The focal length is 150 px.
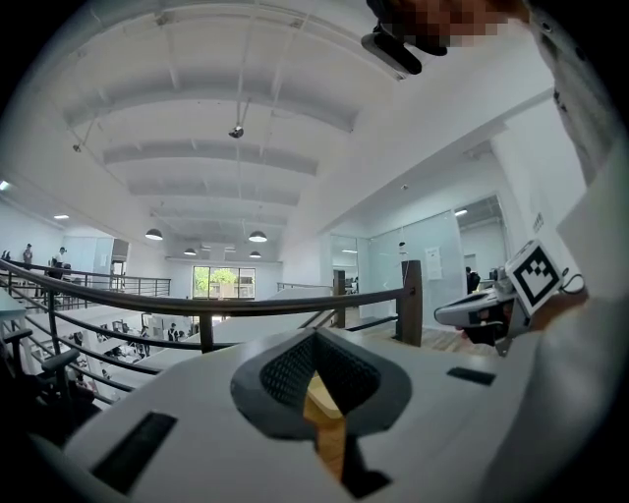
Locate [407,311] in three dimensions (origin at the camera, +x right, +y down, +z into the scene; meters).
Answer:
(0.976, 0.592, 1.330)

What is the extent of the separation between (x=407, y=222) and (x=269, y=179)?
12.852ft

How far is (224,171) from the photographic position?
338.3 cm

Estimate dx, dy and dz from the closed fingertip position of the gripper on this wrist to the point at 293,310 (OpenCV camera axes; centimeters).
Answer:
(-11.4, 25.9, 68.1)

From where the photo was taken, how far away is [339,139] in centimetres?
255.1

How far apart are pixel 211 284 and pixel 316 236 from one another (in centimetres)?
548.8

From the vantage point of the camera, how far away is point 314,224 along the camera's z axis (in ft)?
12.06

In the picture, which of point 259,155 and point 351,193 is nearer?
point 351,193

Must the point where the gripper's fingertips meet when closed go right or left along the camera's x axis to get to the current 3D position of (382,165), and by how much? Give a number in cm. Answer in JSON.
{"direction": "right", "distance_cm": 88.1}

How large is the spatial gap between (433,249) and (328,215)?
248.9cm

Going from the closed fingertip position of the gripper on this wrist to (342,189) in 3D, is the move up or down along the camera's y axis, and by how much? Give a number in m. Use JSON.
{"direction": "up", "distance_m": 1.224}

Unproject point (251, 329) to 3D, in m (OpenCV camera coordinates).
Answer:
(-0.932, 1.142, 2.035)

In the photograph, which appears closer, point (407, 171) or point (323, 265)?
point (407, 171)

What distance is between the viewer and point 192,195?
12.206ft

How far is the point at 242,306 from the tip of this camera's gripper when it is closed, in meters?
0.71

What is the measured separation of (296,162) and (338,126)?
1567mm

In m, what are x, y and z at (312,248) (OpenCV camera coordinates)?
(-0.015, -0.192, 4.363)

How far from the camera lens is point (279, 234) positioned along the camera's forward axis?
22.397 ft

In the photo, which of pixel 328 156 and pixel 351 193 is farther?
pixel 328 156

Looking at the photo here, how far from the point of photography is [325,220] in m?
3.09

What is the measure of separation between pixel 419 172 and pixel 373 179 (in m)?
0.60

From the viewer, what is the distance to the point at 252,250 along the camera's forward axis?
6563 mm

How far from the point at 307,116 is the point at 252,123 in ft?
3.67

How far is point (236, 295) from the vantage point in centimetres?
629.1

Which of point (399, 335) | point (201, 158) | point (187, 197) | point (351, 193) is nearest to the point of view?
point (399, 335)

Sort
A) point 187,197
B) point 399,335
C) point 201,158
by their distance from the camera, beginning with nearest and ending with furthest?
point 399,335 < point 201,158 < point 187,197

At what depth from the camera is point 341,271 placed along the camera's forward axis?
269.0 cm
